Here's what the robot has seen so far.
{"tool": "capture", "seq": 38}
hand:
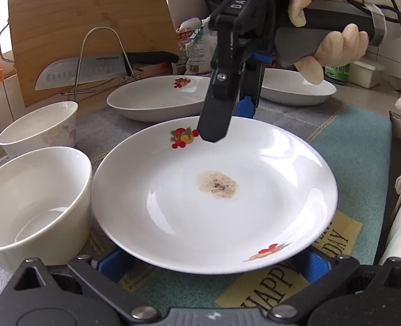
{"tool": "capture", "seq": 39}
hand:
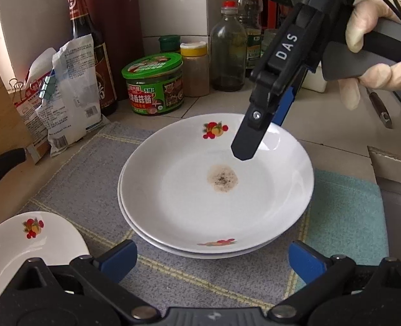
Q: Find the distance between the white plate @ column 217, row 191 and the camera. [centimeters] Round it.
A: 23
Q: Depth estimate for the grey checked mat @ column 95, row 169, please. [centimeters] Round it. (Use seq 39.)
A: 29
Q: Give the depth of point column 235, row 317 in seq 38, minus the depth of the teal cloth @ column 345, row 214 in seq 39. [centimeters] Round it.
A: -16
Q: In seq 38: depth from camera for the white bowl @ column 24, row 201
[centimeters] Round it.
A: 16
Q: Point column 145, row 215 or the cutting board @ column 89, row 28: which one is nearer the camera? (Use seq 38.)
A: point column 145, row 215
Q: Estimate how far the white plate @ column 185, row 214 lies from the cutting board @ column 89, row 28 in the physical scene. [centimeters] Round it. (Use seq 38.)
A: 40
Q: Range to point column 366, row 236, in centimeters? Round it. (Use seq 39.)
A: 19
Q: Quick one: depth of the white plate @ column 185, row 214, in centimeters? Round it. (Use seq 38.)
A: 16
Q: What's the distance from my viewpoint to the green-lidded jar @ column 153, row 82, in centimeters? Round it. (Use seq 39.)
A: 34
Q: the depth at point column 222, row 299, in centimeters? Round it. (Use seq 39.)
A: 16
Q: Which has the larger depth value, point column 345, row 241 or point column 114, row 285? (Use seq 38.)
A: point column 345, row 241
